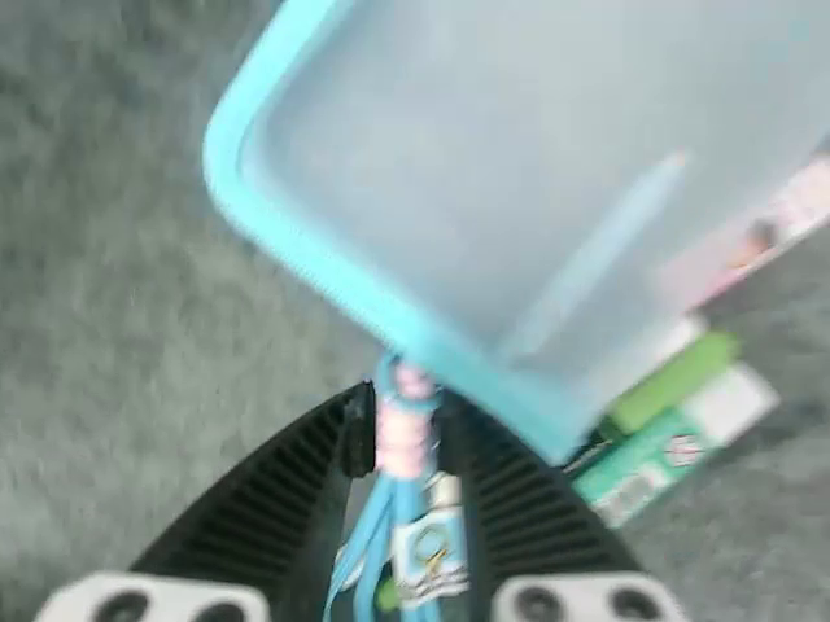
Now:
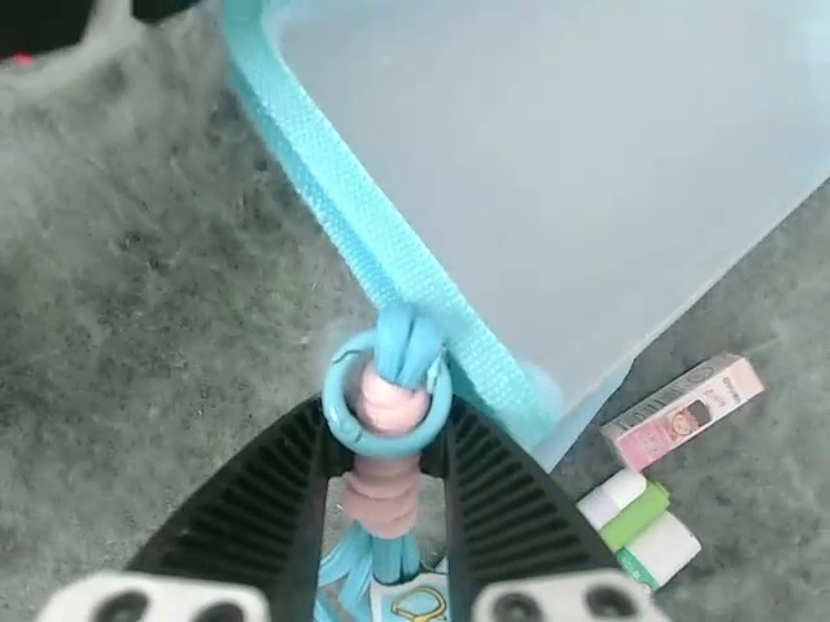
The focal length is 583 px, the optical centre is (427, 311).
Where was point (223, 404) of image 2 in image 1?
[158, 286]
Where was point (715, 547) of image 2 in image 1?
[791, 404]
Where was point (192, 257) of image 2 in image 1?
[80, 98]
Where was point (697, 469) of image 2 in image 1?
[768, 310]
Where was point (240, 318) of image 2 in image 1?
[156, 173]
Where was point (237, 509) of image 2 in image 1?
on the gripper
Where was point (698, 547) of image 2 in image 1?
[770, 405]
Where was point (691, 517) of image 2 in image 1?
[761, 370]
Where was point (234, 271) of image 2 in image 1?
[136, 111]
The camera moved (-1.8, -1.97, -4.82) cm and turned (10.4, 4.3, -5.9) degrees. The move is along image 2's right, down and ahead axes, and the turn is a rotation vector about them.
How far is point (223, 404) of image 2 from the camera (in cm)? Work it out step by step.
In image 1: (158, 286)
Lens distortion: small
Without the rotation = (158, 286) rotated by (-10.4, -4.3, 5.9) degrees = (100, 362)
Shift in x = 100 - 223 = -123 px
Pixels from centre = 100 - 427 = -327 px
Depth = (focal length · move right - pixels from centre · move ahead) / shift = (583 · (-1.8) - (-327) · (-4.82)) / (-123) = (-1049.4 - 1576.14) / (-123) = -2625.54 / (-123) = 21.3 cm
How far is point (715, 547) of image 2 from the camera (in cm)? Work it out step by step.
In image 1: (791, 404)
Lens distortion: small
Without the rotation = (791, 404) rotated by (-10.4, -4.3, 5.9) degrees = (733, 546)
Shift in x = 733 - 715 = 18 px
Pixels from centre = 733 - 427 = 306 px
Depth = (focal length · move right - pixels from centre · move ahead) / shift = (583 · (-1.8) - 306 · (-4.82)) / 18 = (-1049.4 - (-1474.92)) / 18 = 425.52 / 18 = 23.6 cm
